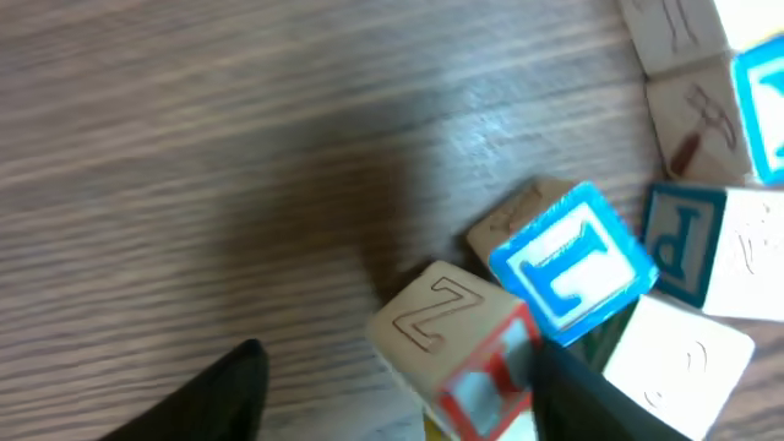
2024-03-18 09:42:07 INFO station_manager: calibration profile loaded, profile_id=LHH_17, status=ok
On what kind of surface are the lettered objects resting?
They are resting on a brown surface with a wood-grain appearance.
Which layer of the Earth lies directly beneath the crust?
The mantle
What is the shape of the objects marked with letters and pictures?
The objects are cube-shaped.
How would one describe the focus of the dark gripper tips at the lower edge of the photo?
Blurred and out of focus
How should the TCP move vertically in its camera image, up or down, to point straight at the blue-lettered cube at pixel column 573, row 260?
up
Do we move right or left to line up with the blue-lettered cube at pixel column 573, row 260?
right
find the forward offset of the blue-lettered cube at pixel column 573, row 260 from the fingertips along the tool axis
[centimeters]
0.7
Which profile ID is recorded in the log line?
The recorded profile ID is LHH_17.
